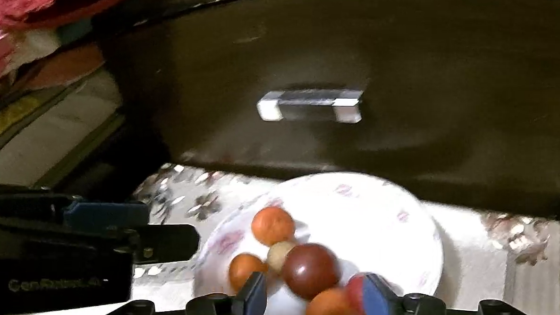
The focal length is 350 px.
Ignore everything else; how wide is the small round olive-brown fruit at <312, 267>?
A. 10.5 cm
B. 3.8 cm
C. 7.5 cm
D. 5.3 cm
B.
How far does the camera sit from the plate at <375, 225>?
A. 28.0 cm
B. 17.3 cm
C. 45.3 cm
A.
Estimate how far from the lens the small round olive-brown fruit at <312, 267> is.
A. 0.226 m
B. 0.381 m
A.
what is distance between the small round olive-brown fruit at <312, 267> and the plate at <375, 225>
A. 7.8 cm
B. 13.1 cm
A.
